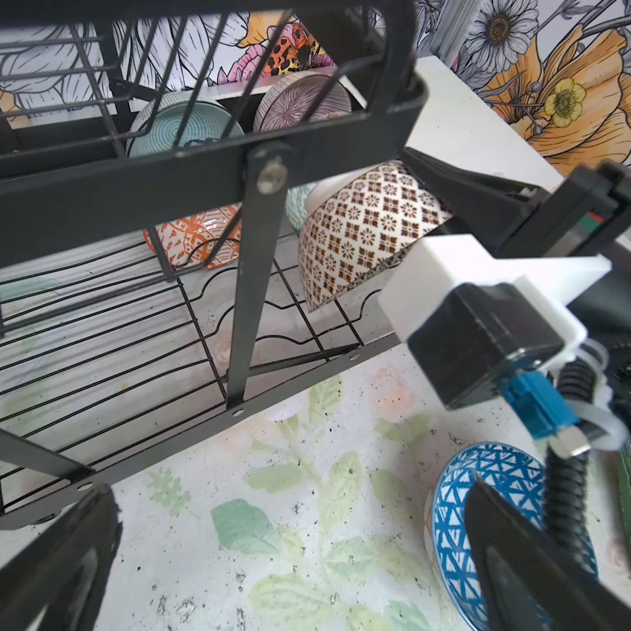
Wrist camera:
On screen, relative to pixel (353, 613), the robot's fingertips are higher.
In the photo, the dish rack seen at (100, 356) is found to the left of the gripper.
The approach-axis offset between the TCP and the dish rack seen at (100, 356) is 18.5 centimeters.
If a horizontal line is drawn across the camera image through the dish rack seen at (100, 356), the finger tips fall below it.
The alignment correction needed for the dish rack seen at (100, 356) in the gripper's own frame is 15.6 centimeters to the left and 8.0 centimeters down.
